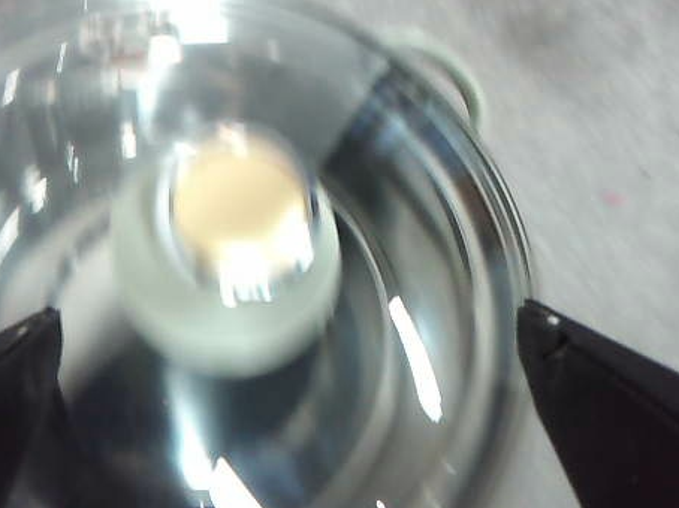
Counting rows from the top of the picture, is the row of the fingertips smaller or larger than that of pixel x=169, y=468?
smaller

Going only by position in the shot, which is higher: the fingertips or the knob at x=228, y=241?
the knob at x=228, y=241

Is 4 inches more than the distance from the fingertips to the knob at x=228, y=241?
yep

